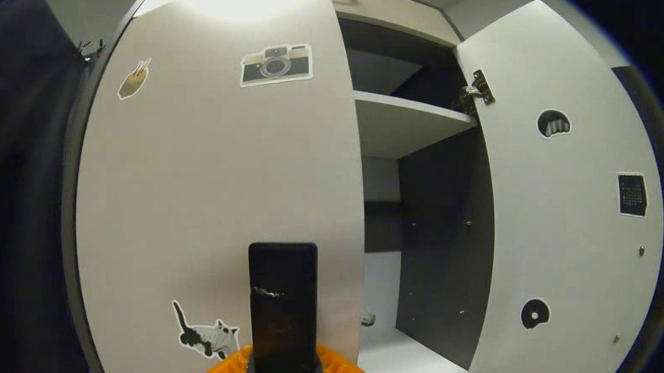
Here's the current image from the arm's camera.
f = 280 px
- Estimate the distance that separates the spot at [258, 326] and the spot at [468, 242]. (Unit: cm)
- The distance is about 37.2 centimeters.
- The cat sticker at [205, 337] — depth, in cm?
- Around 14.1 centimeters.
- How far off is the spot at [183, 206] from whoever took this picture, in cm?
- I'd say 16.2 centimeters.
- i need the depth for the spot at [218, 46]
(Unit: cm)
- That's 19.2 centimeters.
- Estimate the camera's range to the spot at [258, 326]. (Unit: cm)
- The spot at [258, 326] sits about 9.7 centimeters away.
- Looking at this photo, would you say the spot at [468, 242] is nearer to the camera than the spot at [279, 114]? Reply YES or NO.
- NO.
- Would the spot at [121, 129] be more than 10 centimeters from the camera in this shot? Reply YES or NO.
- YES.
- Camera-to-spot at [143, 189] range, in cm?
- Estimated at 16.6 centimeters.
